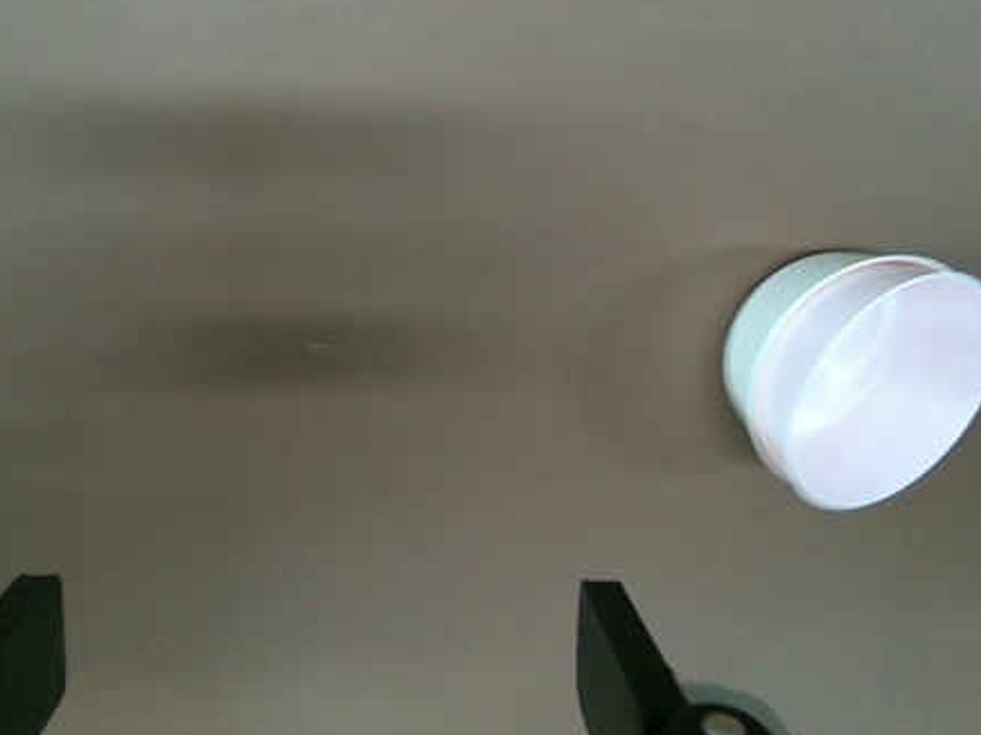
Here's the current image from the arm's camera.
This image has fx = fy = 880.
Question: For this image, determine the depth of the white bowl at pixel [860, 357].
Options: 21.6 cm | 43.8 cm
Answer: 43.8 cm

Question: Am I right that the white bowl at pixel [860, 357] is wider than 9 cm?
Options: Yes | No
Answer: Yes

